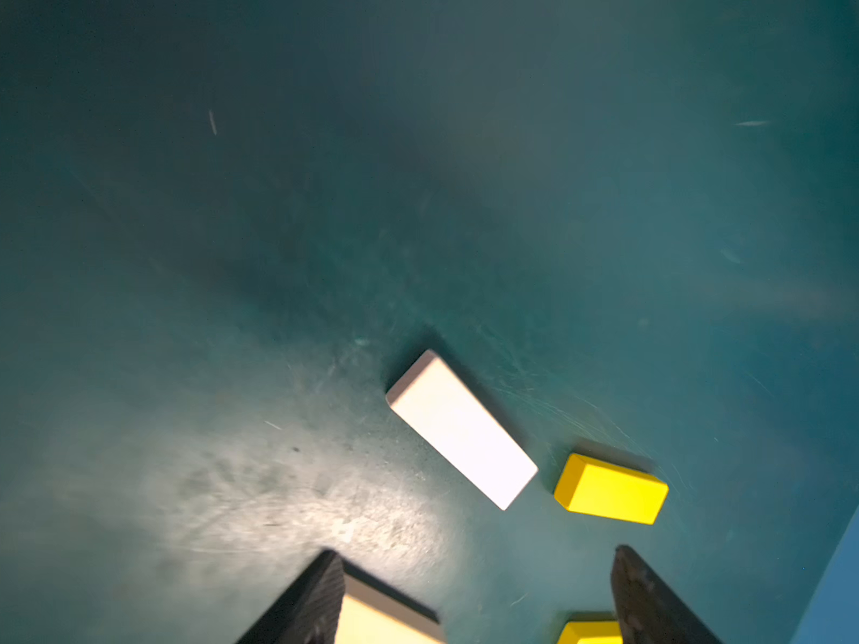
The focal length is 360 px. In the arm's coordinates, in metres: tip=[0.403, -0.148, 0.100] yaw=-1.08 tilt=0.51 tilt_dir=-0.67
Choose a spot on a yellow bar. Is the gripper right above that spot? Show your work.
Yellow bar: at (609, 490)
Going straight down, the gripper lands at: (407, 414)
Gap right in the image ≈ 0.124 m
Gap up in the image ≈ -0.081 m
Image right, in the arm's axes = (cos(yaw), sin(yaw)) = (cos(-1.08), sin(-1.08)) = (0.471, -0.882)
Image up, in the arm's axes = (-sin(yaw), cos(yaw)) = (0.882, 0.471)
Move = gap right · image right + gap up · image up = 0.124 · (0.471, -0.882) + (-0.081) · (0.882, 0.471) = (-0.013, -0.148) m
Goal = tip + move = (0.403, -0.148) + (-0.013, -0.148) = (0.390, -0.296) m
Length of the move = √((-0.013)² + (-0.148)²) = 0.149 m
Lined up (within 0.02 m)? 0.149 ≥ 0.02, so no
